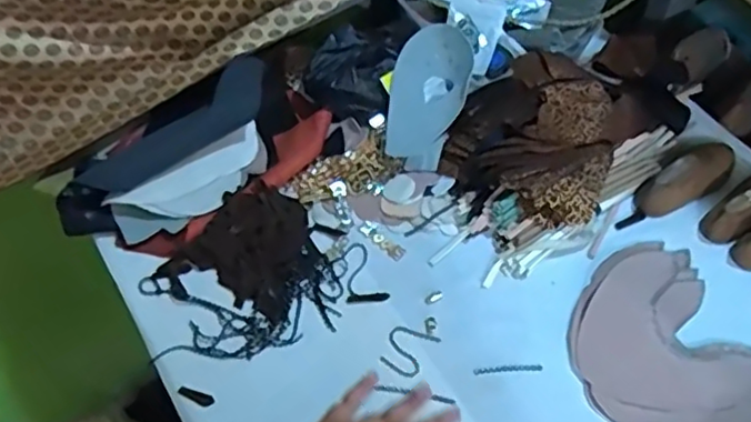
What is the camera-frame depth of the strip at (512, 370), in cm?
65.1
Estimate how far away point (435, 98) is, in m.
0.76
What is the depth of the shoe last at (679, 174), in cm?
73.9
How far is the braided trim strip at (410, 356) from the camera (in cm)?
65.7
